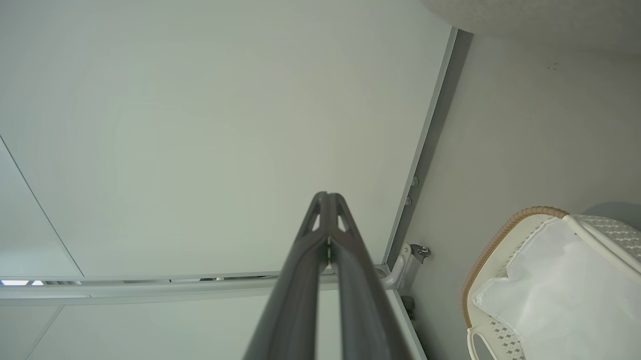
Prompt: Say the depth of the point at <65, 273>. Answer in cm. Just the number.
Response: 81.1

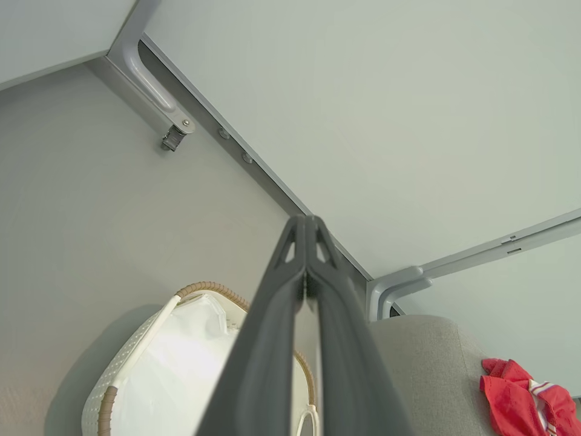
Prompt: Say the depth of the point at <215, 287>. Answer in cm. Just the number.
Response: 43.1

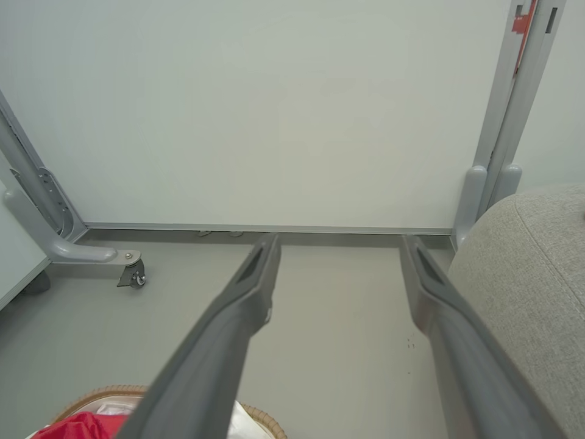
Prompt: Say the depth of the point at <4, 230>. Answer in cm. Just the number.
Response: 64.0

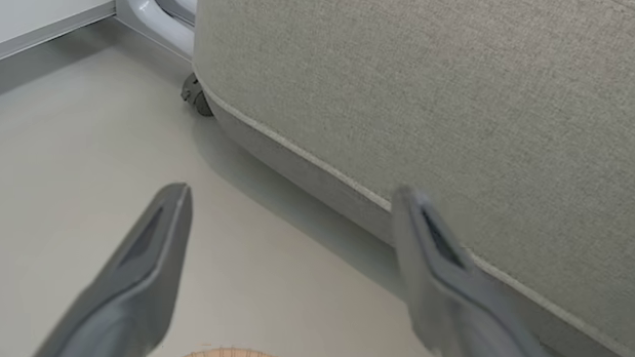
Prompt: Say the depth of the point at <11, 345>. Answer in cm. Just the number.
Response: 39.3

